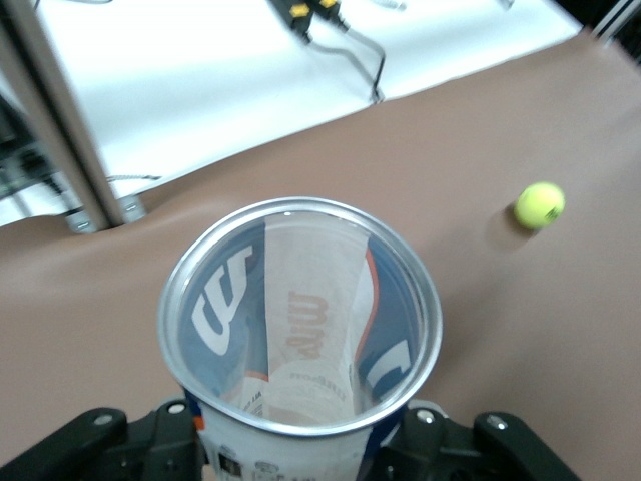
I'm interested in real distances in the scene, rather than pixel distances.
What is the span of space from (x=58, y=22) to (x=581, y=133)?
96.3 centimetres

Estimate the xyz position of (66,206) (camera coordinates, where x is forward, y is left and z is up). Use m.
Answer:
(0.474, 0.317, 0.047)

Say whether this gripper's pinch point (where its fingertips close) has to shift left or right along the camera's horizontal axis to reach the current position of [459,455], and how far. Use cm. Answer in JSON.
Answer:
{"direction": "right", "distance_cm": 4.7}

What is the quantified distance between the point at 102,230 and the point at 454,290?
18.15 inches

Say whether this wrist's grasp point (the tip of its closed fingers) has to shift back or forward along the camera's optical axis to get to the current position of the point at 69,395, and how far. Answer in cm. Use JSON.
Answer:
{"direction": "forward", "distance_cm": 21.9}

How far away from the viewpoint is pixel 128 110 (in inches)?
22.48

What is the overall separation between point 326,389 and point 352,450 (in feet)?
0.26

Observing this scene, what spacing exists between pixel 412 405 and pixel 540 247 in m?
0.59

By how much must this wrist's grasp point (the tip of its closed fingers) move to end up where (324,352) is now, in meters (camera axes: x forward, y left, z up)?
(0.007, -0.010, 0.015)

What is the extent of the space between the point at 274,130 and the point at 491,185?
1.210 feet

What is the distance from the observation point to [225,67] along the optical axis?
2.143 feet

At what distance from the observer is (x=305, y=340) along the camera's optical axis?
16.9 cm

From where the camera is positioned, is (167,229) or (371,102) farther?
(371,102)

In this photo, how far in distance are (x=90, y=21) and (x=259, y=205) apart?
2.327 feet

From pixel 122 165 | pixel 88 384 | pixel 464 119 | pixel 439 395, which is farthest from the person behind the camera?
pixel 464 119

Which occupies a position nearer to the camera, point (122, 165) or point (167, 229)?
point (167, 229)

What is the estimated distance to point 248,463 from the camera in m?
0.10

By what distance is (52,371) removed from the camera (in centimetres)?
38.9

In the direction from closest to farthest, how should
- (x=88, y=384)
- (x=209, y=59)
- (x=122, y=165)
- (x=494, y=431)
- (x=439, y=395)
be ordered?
(x=494, y=431) → (x=88, y=384) → (x=439, y=395) → (x=122, y=165) → (x=209, y=59)

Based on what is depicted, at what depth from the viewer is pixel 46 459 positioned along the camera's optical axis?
0.299 feet

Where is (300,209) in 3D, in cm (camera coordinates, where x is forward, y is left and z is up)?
(13.9, 0.8, 1.2)

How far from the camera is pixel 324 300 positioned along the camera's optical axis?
0.16 m

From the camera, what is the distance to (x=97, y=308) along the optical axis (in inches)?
16.74

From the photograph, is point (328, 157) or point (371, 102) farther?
point (371, 102)

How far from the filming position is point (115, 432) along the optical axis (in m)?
0.11

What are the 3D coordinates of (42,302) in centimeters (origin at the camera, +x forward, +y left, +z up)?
(41.6, 30.4, -6.2)

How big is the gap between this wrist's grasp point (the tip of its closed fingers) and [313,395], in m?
0.02
